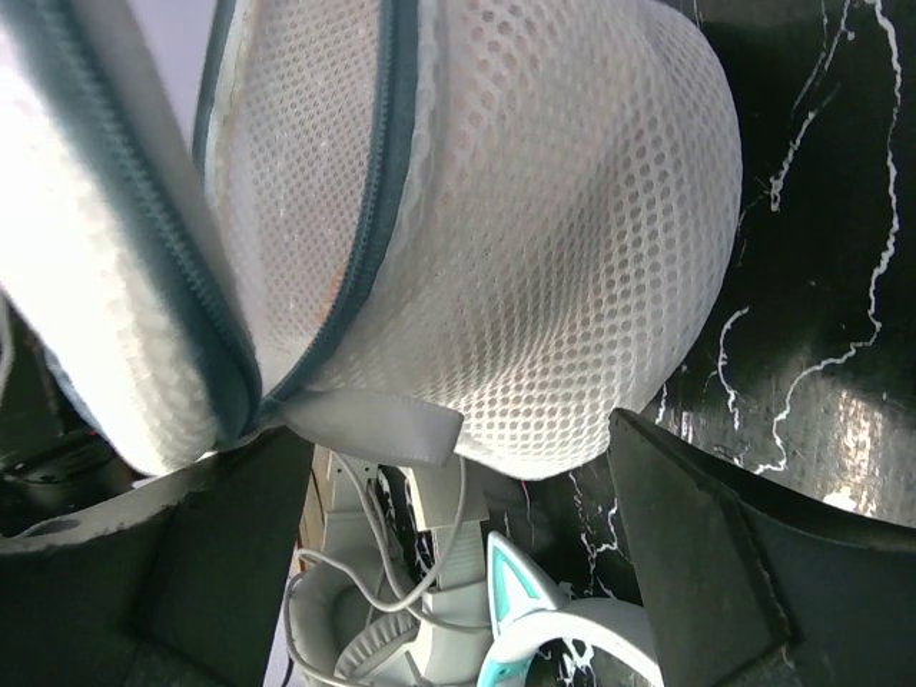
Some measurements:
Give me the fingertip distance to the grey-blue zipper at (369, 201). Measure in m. approx 0.067 meters
